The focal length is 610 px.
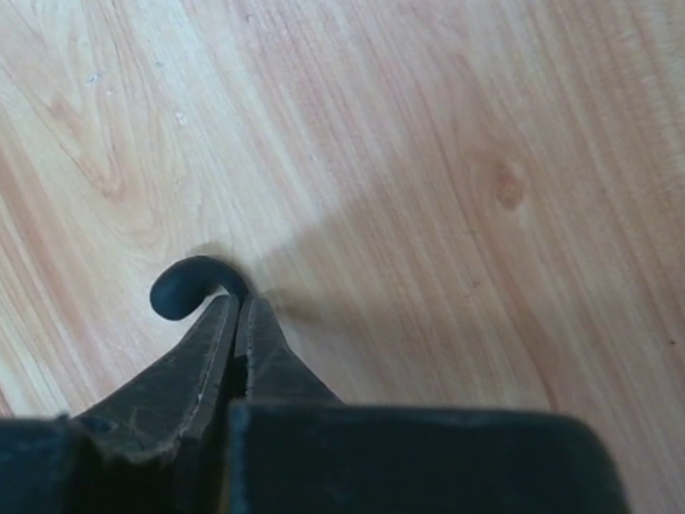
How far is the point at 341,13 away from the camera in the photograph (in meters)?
0.125

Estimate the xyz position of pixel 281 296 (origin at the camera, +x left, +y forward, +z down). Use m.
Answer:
(0.015, 0.152, 0.010)

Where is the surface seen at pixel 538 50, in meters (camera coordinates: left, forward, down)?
(-0.035, 0.114, -0.037)

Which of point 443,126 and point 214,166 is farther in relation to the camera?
point 214,166

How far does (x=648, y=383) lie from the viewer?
0.413 feet

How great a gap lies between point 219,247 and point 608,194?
8.8cm

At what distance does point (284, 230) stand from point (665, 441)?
0.290 feet

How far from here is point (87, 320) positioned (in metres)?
0.183

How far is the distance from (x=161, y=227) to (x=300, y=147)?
48mm

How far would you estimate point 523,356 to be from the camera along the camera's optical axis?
13.4 cm

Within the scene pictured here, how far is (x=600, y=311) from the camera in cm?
12.5

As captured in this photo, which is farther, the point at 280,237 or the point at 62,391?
the point at 62,391

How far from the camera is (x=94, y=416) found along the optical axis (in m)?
0.077

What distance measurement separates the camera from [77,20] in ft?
0.492

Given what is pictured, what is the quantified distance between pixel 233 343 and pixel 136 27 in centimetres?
8.5

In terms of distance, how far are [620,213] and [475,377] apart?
0.149 feet

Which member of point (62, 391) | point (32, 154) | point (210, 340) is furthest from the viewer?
point (62, 391)

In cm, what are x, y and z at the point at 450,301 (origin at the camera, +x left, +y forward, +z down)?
(-2.2, 13.6, 1.0)

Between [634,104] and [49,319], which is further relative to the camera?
[49,319]

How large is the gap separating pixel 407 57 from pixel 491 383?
0.071m

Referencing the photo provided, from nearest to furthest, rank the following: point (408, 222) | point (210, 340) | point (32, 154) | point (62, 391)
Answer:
point (210, 340) → point (408, 222) → point (32, 154) → point (62, 391)

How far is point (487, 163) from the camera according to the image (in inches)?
4.88

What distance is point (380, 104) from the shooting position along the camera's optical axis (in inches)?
5.04
